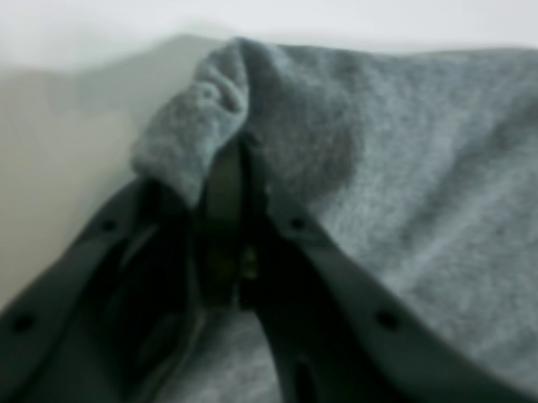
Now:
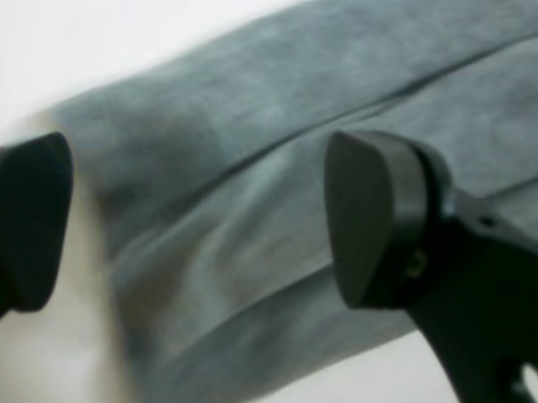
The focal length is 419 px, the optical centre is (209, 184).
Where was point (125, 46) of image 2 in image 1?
out of view
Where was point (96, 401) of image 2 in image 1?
out of view
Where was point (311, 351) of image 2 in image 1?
out of view
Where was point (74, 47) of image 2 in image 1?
out of view
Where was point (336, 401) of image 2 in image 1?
out of view
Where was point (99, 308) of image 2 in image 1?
out of view
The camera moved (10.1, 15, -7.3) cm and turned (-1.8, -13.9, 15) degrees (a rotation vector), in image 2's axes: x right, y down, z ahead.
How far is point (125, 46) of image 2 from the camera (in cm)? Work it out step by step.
Same point in image 1: out of view, so can't triangulate
Depth by eye ≈ 19.3 cm
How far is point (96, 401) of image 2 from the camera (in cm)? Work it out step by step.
Same point in image 1: out of view, so can't triangulate
Depth by eye ≈ 19.5 cm
